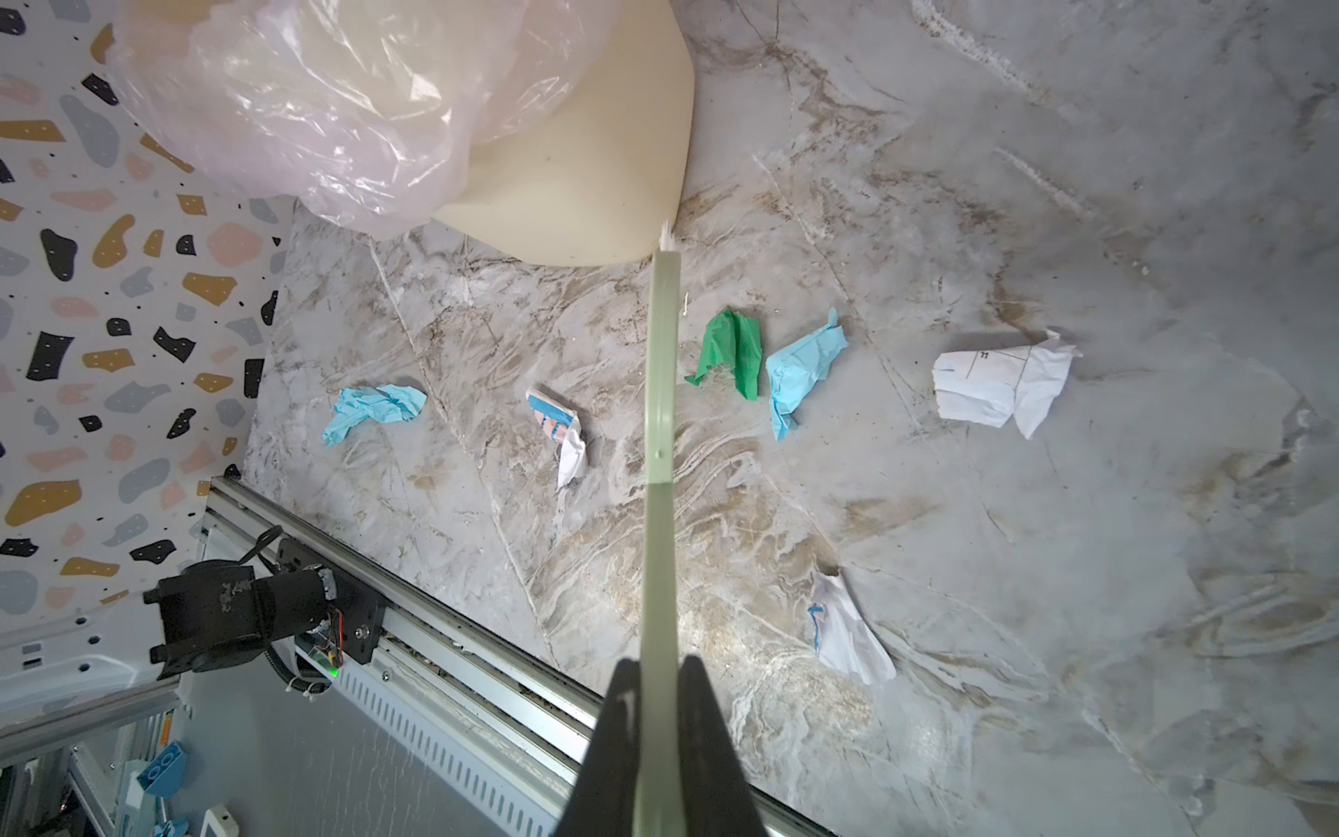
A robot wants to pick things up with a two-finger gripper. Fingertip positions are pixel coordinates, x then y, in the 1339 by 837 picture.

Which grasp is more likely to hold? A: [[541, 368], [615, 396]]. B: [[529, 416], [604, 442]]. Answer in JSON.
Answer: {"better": "B", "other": "misses"}

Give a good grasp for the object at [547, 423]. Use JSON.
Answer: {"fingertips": [[543, 441], [591, 412]]}

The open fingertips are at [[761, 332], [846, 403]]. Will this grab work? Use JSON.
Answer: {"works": true}

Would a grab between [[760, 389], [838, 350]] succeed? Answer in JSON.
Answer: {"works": false, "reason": "finger_hits_object"}

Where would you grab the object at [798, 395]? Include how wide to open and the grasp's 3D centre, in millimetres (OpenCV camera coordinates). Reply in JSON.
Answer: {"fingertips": [[765, 347], [833, 395]], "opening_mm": 58, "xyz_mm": [98, -30, 332]}

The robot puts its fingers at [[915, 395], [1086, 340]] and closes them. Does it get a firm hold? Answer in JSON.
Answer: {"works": true}

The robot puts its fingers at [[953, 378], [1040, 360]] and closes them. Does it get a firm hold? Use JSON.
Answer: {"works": false, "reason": "too_narrow"}

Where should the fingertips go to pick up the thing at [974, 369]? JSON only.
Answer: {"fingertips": [[986, 335], [1023, 457]]}

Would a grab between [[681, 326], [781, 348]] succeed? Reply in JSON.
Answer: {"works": false, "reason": "blocked"}

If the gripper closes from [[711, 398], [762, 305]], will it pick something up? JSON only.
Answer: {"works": true}

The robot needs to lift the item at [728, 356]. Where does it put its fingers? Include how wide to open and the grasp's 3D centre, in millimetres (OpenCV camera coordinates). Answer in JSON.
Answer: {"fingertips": [[711, 404], [757, 296]], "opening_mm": 82, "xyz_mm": [56, -45, 353]}

